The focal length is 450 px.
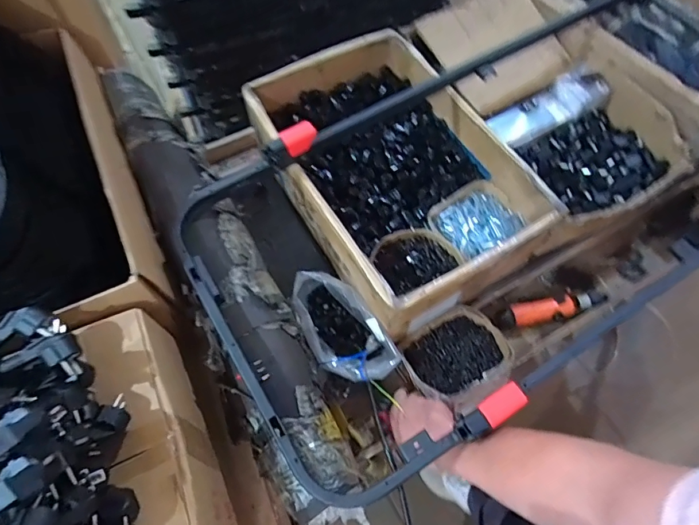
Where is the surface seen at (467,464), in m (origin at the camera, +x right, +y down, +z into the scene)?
(0.139, 0.237, 0.529)

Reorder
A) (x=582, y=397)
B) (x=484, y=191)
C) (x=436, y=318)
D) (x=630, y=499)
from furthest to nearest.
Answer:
(x=582, y=397)
(x=484, y=191)
(x=436, y=318)
(x=630, y=499)

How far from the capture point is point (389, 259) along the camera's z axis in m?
0.81

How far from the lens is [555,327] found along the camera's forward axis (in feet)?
2.80

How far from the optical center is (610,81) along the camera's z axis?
3.284 feet

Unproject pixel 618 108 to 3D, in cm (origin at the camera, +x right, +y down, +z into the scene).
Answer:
(59.5, -34.0, 99.3)

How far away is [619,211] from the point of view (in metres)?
0.78

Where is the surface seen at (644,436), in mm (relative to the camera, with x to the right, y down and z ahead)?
(884, 521, 1345)

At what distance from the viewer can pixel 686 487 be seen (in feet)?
1.03

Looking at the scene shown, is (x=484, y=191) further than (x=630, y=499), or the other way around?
(x=484, y=191)

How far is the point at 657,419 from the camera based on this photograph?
1.30 metres

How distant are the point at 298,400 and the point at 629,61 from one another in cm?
96.2

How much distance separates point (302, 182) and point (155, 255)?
0.26 metres

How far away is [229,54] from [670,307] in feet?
6.10

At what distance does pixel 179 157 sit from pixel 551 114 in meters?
0.77

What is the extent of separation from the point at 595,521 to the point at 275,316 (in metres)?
0.44

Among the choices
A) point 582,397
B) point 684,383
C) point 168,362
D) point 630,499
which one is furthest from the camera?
point 582,397

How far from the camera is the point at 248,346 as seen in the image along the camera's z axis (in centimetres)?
60.8

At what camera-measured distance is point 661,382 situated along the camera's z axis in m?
1.26

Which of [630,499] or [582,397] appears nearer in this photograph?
[630,499]

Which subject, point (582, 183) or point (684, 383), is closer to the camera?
point (582, 183)

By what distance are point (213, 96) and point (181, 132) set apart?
126.6 centimetres

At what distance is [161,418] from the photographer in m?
0.52
